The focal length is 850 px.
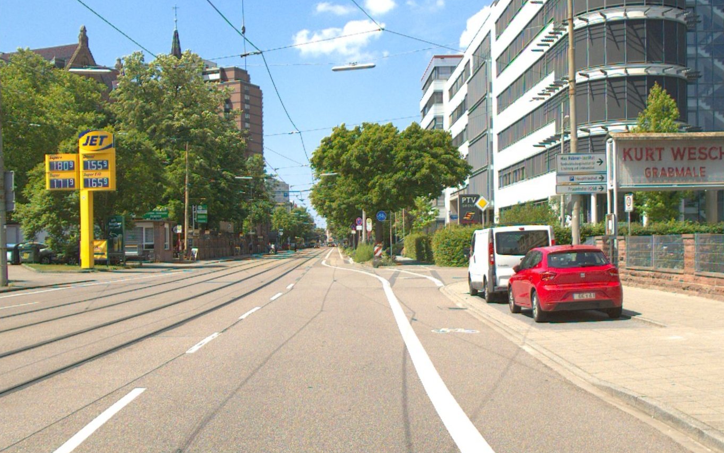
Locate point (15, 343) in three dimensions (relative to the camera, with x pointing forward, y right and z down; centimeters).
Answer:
(1385, -565, 181)

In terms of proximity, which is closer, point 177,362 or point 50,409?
point 50,409

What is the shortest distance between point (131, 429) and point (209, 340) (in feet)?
22.0

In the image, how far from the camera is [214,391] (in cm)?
874

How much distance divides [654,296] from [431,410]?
13.7 meters

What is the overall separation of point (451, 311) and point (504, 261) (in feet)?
8.73

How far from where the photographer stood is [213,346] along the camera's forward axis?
42.3ft

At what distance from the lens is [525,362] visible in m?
11.5

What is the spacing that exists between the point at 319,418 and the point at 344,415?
0.28 metres

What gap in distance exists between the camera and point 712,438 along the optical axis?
669 centimetres

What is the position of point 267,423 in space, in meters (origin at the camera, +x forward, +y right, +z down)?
(7.32, -0.81, 1.62)

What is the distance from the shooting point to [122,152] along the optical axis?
191ft

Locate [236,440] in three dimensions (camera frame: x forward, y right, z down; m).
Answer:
(6.77, -1.00, 1.62)

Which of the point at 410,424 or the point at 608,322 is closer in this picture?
the point at 410,424

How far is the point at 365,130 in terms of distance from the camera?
56.9 m

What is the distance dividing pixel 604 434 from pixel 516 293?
1226cm

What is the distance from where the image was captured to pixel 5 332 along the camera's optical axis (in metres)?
16.0

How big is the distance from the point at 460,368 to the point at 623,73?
138ft

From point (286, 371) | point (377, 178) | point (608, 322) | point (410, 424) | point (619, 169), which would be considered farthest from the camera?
point (377, 178)

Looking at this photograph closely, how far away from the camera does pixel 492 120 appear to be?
76767mm

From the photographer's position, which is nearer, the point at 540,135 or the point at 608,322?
the point at 608,322

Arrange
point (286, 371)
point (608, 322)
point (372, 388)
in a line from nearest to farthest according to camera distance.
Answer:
point (372, 388) < point (286, 371) < point (608, 322)

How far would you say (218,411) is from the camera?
7.91 metres
